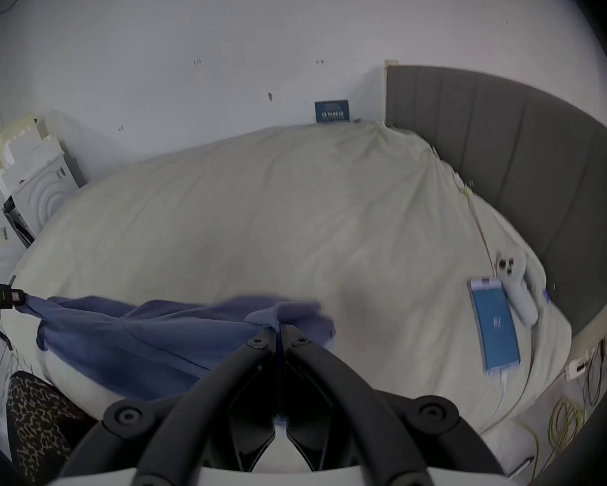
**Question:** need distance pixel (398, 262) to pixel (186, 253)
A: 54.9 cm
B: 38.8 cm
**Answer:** B

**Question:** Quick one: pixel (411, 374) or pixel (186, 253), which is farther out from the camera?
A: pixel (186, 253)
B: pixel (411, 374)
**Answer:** A

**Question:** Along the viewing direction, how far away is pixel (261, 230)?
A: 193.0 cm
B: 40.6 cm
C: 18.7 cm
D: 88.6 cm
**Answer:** B

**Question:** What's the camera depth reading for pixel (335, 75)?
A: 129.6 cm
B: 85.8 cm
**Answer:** B

